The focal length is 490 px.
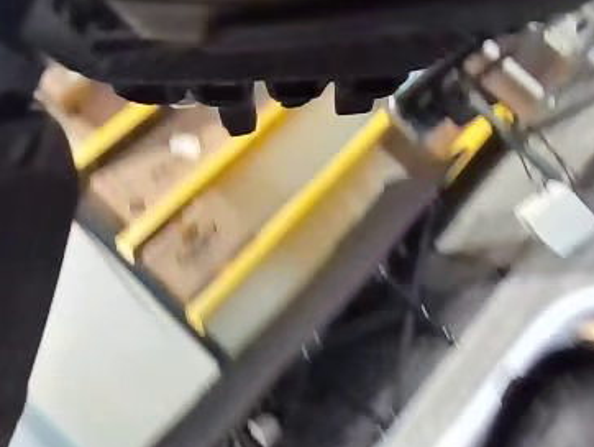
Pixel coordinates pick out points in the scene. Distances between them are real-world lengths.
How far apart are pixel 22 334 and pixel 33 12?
0.143 feet

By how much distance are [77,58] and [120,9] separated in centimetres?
1.2

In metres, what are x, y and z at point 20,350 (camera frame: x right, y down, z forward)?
(-0.039, 0.019, 0.067)

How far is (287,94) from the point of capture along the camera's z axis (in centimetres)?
10.6

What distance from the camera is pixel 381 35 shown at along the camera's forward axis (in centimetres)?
6.6

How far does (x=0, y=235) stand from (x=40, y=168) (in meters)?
0.010

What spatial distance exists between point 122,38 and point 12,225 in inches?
1.07

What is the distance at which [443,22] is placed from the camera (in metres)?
0.063

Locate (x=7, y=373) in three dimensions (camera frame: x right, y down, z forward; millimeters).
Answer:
(-41, 21, 66)

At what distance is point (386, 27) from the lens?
0.063m

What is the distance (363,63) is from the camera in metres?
0.076

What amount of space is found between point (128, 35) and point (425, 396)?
1654mm

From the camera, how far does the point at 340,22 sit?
2.42 inches

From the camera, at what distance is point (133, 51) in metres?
0.061

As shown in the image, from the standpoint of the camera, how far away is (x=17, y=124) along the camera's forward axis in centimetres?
5.6

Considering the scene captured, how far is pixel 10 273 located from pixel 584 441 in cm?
23.2

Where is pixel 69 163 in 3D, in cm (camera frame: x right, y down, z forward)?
(-3.3, -0.9, 6.9)

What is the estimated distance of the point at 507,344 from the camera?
1.479 metres
